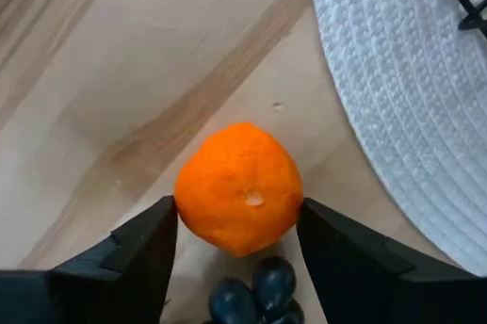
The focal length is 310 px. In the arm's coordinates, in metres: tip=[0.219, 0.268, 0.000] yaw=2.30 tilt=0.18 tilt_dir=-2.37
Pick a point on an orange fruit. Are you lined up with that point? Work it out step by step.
Orange fruit: at (239, 186)
Going straight down, the gripper lands at: (243, 212)
Offset right in the picture ≈ -0.002 m
Offset up in the picture ≈ 0.013 m
Picture right, in the arm's axes = (cos(yaw), sin(yaw)) = (cos(2.30), sin(2.30)) = (-0.666, 0.746)
Picture up, in the arm's axes = (-sin(yaw), cos(yaw)) = (-0.746, -0.666)
Move = offset right × picture right + offset up × picture up = -0.002 × (-0.666, 0.746) + 0.013 × (-0.746, -0.666) = (-0.008, -0.010) m
Target = tip + move = (0.219, 0.268) + (-0.008, -0.010) = (0.211, 0.258) m
Length of the move = √((-0.008)² + (-0.010)²) = 0.013 m
Lined up (within 0.02 m)? 0.013 < 0.02, so yes
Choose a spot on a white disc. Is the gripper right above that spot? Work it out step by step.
White disc: at (410, 128)
Going straight down, the gripper lands at: (243, 212)
Offset right in the picture ≈ 0.064 m
Offset up in the picture ≈ 0.029 m
Picture right, in the arm's axes = (cos(yaw), sin(yaw)) = (cos(2.30), sin(2.30)) = (-0.666, 0.746)
Picture up, in the arm's axes = (-sin(yaw), cos(yaw)) = (-0.746, -0.666)
Move = offset right × picture right + offset up × picture up = 0.064 × (-0.666, 0.746) + 0.029 × (-0.746, -0.666) = (-0.064, 0.028) m
Target = tip + move = (0.219, 0.268) + (-0.064, 0.028) = (0.155, 0.296) m
Length of the move = √((-0.064)² + 0.028²) = 0.070 m
Lined up (within 0.02 m)? 0.070 ≥ 0.02, so no
